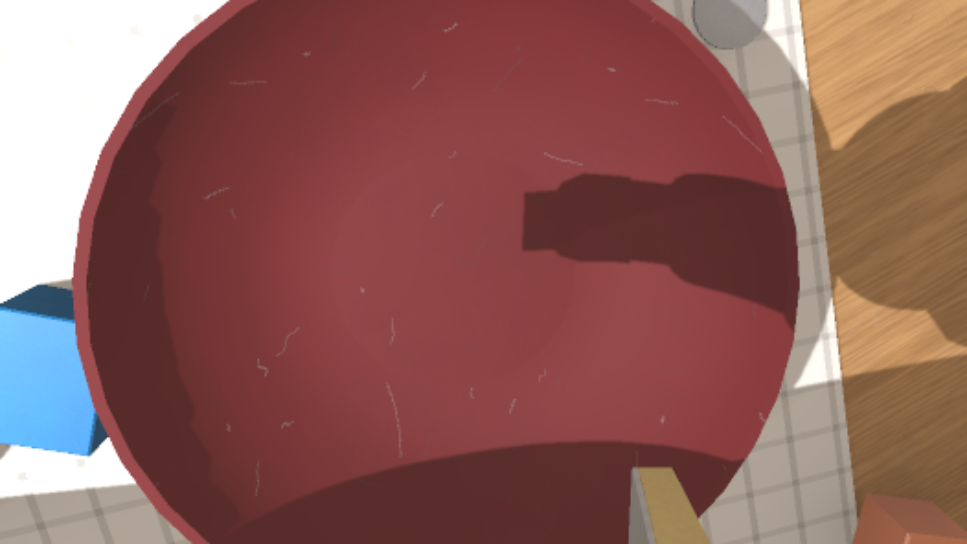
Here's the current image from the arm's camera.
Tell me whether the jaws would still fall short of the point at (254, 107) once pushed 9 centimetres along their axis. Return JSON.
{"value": true}

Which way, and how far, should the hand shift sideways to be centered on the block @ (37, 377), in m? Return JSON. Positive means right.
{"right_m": -0.101}

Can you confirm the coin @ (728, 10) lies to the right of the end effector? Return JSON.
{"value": true}

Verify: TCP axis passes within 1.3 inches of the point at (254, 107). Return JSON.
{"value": false}

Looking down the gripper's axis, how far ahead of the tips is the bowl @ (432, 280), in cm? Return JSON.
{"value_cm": 13.7}

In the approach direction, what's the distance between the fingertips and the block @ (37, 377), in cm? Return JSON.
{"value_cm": 10.5}

